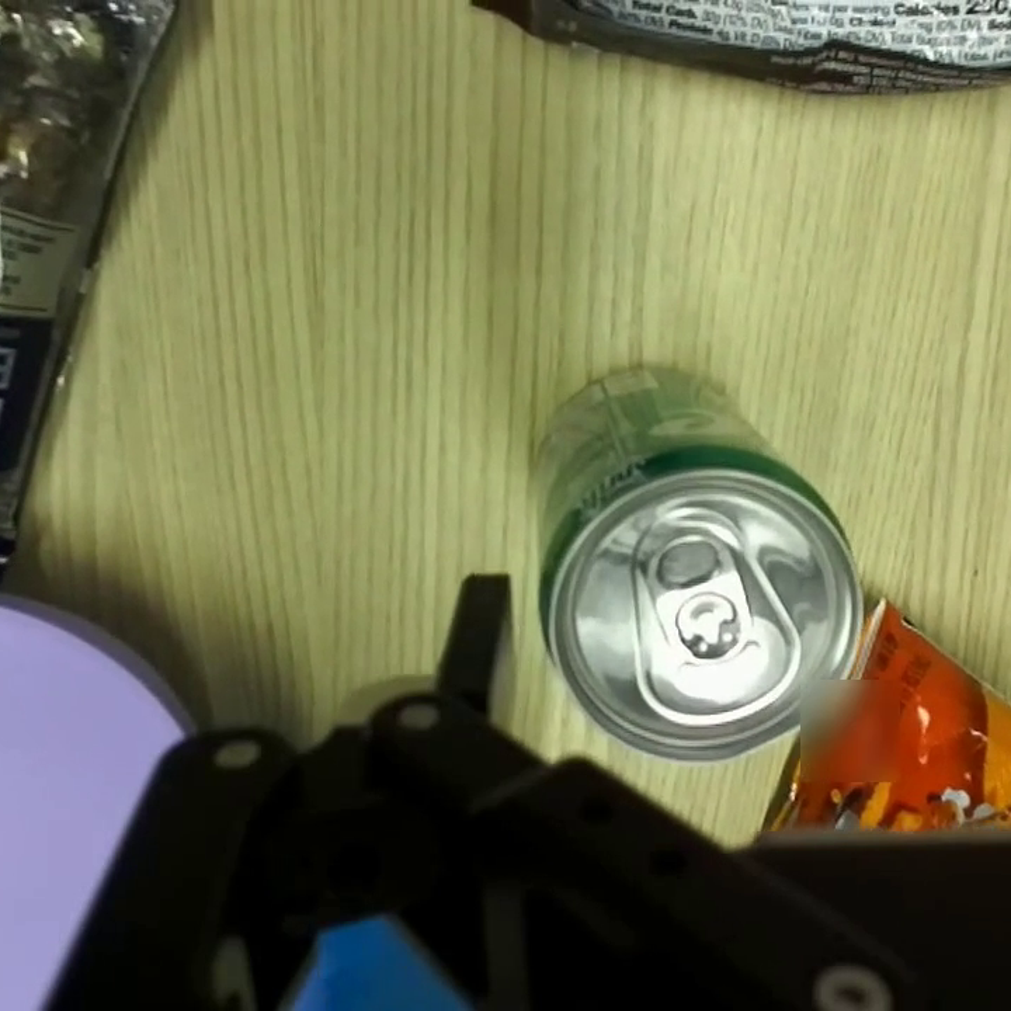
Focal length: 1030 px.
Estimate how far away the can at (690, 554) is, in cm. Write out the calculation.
Actual size ≈ 5.1 cm
Edge pixels: (563, 677), (784, 464)
Size in pixels = √((784 − 563)² + (677 − 464)²) = 307 px
Depth = focal length × actual size / size in pixels = 1030 × 5.1 / 307 = 17.1 cm
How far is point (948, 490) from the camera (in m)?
0.286
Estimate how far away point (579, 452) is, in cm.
21.2
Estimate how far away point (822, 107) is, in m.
0.254
